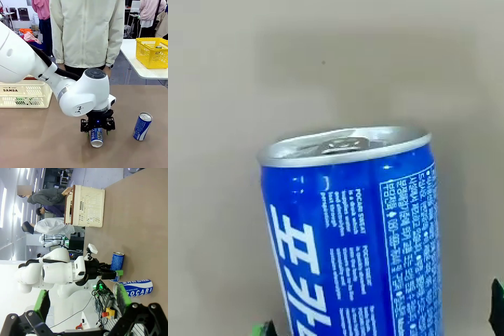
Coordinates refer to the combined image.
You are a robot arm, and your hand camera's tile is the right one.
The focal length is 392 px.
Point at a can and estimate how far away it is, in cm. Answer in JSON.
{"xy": [356, 291], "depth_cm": 10.0}
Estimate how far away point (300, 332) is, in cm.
11.3
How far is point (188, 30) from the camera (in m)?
0.121
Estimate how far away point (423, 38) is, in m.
0.131
